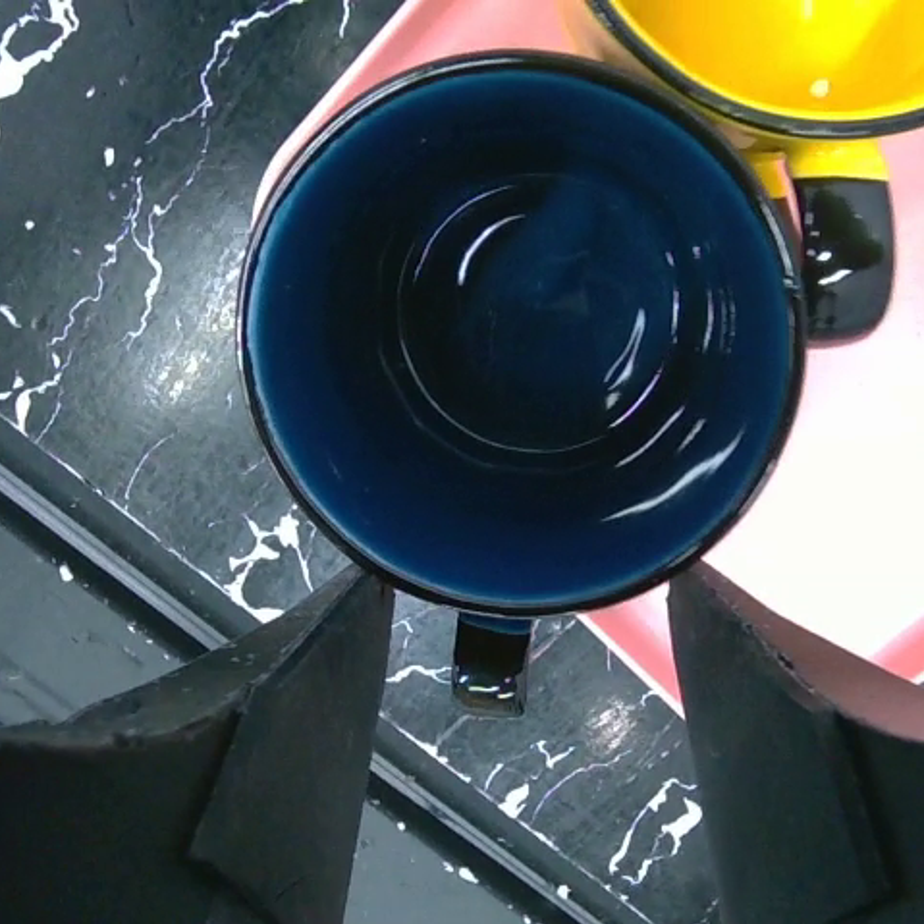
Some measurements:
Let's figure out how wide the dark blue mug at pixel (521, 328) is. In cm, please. 8.6
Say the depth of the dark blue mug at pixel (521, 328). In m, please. 0.173
